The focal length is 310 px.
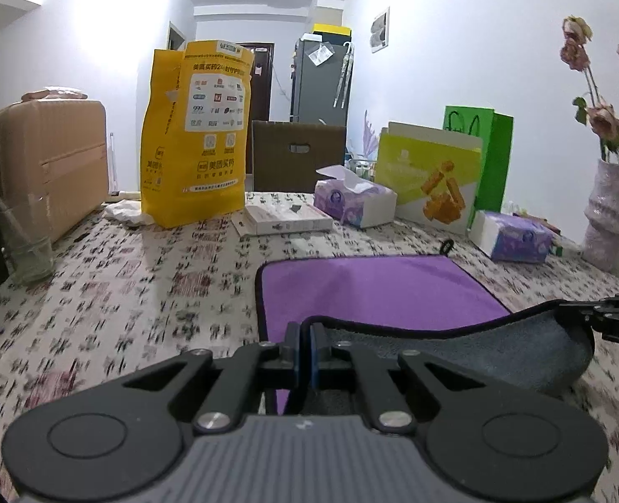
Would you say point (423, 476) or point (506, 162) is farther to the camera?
point (506, 162)

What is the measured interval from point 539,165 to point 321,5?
3.486 metres

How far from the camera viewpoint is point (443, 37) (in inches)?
46.87

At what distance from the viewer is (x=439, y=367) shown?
0.264 ft

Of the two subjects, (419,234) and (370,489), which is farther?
(419,234)

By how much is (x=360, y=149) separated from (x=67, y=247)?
250.8 cm

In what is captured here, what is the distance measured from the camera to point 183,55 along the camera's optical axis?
384 mm

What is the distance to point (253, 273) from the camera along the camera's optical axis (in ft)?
1.193

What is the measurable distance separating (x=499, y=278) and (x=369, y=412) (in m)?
0.436

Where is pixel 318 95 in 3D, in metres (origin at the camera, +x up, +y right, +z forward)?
(1.580, 0.094, 2.871)

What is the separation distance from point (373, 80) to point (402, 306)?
2.440 meters

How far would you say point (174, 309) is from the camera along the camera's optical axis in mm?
283

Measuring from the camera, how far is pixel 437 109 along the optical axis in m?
1.378

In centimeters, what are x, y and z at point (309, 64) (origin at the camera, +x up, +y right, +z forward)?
(187.4, 0.3, 271.8)

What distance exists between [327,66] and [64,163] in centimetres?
298.2

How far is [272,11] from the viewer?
11.474 feet

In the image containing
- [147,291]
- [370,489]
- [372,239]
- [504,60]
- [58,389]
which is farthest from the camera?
[504,60]

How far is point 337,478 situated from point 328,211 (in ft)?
1.828

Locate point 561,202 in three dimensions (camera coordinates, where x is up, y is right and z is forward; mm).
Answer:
(147, 757, 697)

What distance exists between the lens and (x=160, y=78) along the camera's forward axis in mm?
403

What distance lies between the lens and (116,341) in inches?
8.91

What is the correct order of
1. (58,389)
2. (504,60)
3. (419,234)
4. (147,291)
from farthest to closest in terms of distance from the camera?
1. (504,60)
2. (419,234)
3. (147,291)
4. (58,389)

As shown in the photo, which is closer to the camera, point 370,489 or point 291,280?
point 370,489
